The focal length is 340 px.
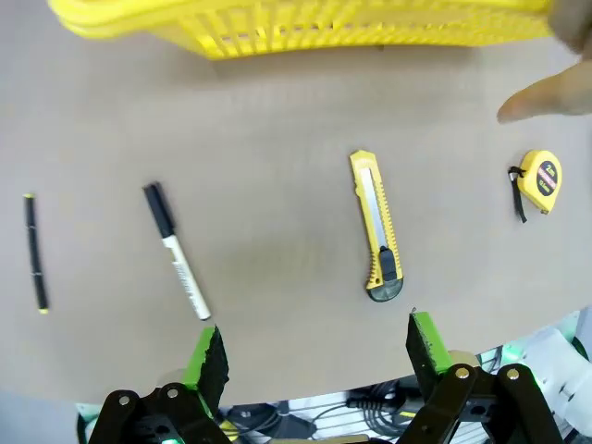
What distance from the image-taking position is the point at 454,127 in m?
0.294

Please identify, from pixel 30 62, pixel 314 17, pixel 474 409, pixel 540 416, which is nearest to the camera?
pixel 540 416

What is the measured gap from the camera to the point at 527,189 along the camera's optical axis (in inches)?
11.54

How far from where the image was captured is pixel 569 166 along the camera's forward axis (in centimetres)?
31.3

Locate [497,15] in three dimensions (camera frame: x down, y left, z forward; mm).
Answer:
(-119, -115, 139)

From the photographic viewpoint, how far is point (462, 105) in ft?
0.952

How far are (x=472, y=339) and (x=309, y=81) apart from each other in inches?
13.24

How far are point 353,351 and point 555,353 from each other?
0.465m

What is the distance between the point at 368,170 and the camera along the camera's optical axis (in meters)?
0.292

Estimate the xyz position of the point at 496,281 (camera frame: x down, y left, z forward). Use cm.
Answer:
(6.5, -23.0, 33.2)

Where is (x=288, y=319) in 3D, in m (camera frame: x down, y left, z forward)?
(0.093, 0.006, 0.320)

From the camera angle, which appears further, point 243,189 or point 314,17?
point 243,189

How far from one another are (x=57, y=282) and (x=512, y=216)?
0.502 m

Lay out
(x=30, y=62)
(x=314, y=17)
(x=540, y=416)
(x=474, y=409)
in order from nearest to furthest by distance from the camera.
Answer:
(x=540, y=416)
(x=474, y=409)
(x=314, y=17)
(x=30, y=62)

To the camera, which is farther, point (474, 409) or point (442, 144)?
point (442, 144)

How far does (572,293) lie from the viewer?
0.352 metres

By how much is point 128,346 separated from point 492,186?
1.388ft

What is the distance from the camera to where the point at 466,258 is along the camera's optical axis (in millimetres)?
322

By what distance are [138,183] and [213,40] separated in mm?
155

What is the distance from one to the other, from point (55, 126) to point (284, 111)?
0.755ft

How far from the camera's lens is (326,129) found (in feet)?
0.939

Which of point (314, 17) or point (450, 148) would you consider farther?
point (450, 148)

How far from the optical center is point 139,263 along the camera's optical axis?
29.7 cm
